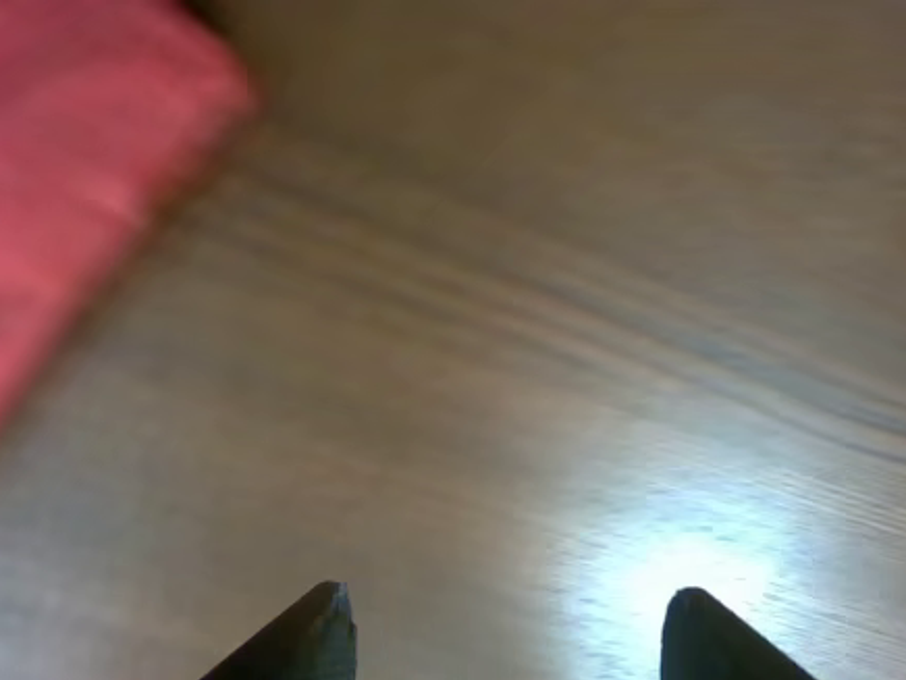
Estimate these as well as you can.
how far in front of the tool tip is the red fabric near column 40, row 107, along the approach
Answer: 151 mm.
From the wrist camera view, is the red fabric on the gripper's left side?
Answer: Yes.
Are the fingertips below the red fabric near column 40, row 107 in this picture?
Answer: Yes.
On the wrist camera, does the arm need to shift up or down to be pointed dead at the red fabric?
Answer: Up.
